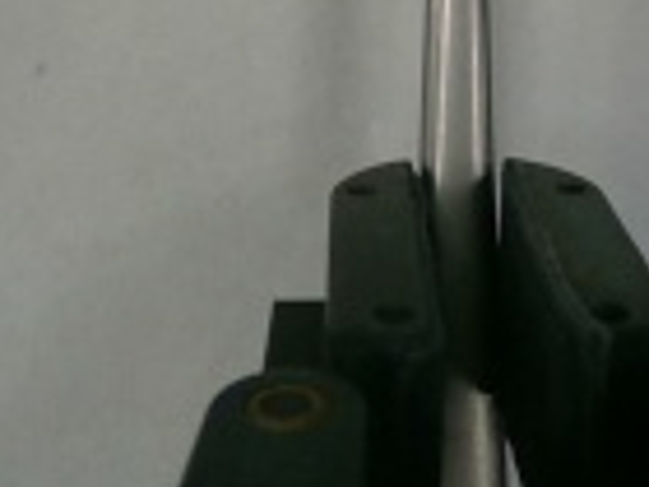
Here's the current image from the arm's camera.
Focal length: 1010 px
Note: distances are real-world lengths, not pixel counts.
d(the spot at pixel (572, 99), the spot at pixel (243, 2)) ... 4.4 cm.
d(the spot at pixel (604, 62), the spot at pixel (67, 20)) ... 6.8 cm.
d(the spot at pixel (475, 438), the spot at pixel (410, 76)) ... 5.1 cm.
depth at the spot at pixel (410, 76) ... 12.6 cm.
